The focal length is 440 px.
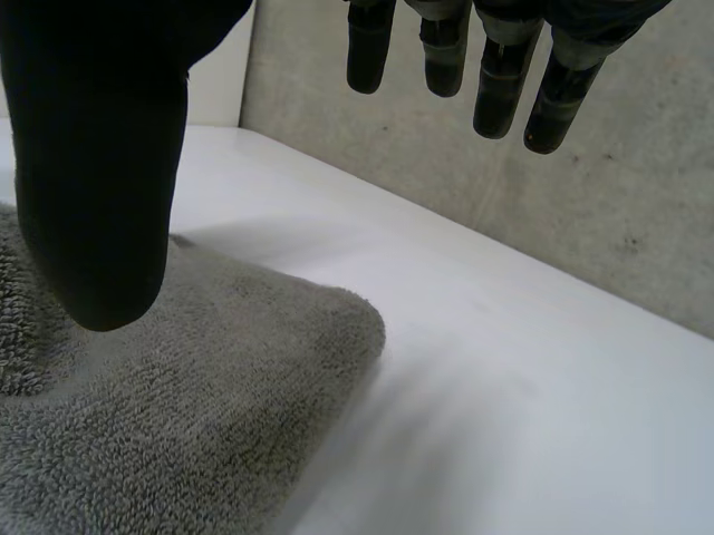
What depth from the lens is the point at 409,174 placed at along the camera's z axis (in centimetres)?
75.6

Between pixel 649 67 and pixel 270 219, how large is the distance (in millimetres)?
498

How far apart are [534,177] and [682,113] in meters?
0.183

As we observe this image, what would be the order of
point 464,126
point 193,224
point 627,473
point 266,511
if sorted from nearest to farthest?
point 266,511 → point 627,473 → point 193,224 → point 464,126

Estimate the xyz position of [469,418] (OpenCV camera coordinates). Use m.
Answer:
(0.079, 0.105, 0.297)

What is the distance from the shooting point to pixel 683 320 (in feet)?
1.856

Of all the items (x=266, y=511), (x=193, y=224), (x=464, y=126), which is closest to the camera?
(x=266, y=511)

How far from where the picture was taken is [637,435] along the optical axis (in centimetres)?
33.7

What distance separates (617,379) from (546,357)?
7.2 cm

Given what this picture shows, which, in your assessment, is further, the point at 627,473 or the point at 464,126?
the point at 464,126

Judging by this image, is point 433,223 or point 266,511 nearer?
point 266,511

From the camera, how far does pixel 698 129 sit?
1.699ft

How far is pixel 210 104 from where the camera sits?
2.878 ft

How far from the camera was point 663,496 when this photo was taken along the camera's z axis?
11.37 inches

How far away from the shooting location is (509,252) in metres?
0.652

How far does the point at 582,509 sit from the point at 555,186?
47.5 cm

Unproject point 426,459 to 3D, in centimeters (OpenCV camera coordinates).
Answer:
(4.3, 11.6, 25.8)

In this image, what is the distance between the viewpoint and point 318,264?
445 millimetres

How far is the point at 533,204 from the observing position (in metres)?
0.647

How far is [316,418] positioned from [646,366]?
1.210 feet

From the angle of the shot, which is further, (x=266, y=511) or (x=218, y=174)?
(x=218, y=174)

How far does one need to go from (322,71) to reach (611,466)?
756 millimetres

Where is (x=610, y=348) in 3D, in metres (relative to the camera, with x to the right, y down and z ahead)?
(0.268, 0.088, 0.453)
